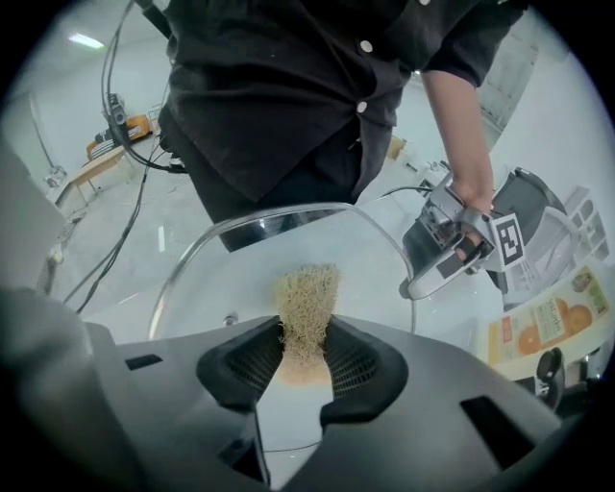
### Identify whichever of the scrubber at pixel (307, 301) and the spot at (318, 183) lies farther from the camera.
the spot at (318, 183)

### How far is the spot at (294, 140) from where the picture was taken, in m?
0.122 m

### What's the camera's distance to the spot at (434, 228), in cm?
16.2 cm

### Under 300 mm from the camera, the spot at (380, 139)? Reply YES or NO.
YES

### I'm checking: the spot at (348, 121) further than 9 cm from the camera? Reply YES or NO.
YES

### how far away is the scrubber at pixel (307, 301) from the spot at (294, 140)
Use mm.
140 mm

